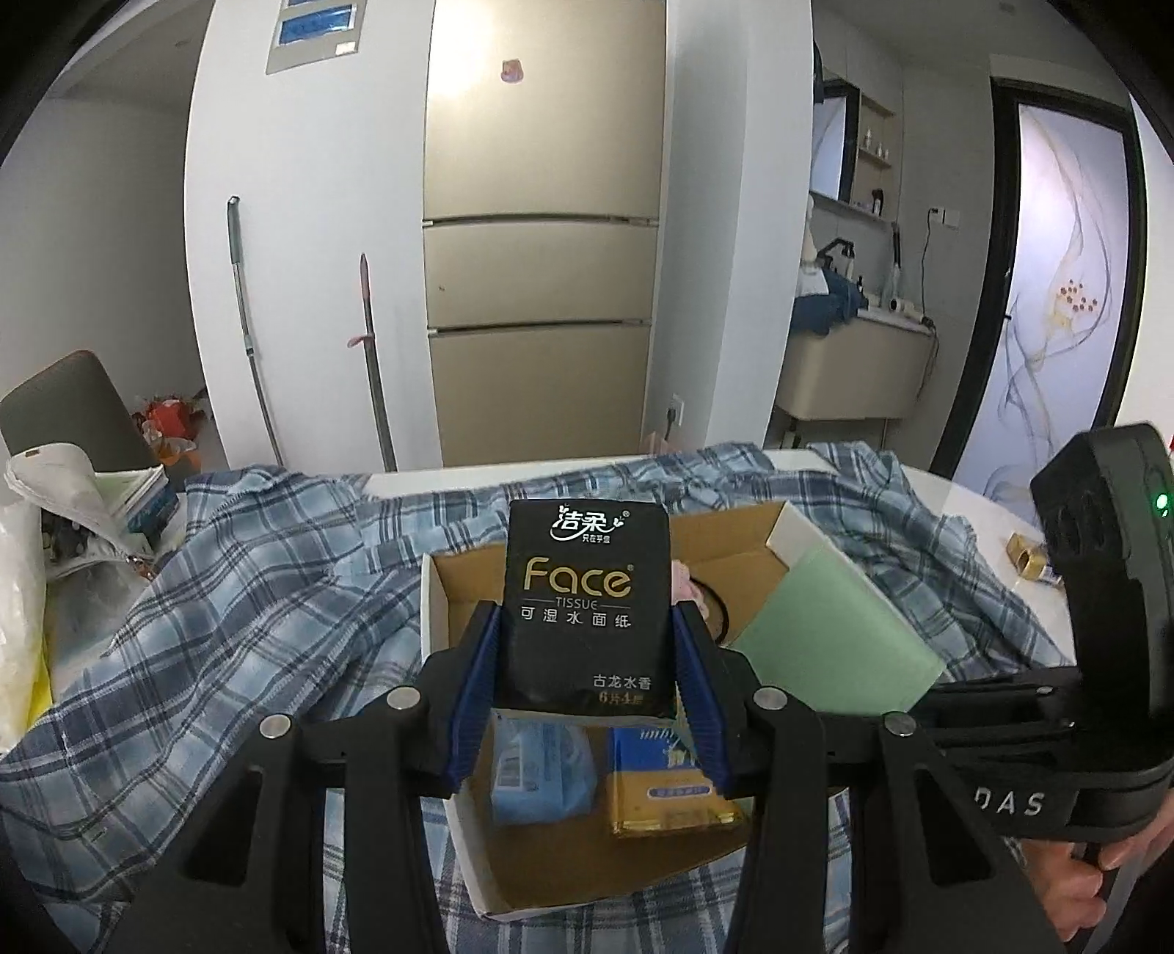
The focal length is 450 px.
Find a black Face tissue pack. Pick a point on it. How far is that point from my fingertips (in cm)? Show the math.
Where the fingertips would meet: pixel (586, 613), depth ≈ 13.1 cm
Black Face tissue pack: pixel (588, 595), depth ≈ 11.5 cm
Forward = object depth − fingertip depth = 11.5 − 13.1 = -1.6 cm
Right of the fingertips ≈ 0.1 cm
Down from the fingertips ≈ -0.9 cm
Straight-line distance = √(forward² + right² + down²) = √((-1.6)² + 0.1² + (-0.9)²) = 1.8 cm
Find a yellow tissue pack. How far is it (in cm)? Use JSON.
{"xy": [668, 791], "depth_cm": 14.9}
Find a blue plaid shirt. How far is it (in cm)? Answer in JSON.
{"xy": [221, 662], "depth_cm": 17.3}
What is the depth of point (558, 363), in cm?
102.0
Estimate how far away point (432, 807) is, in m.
0.153
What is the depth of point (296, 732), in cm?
6.2
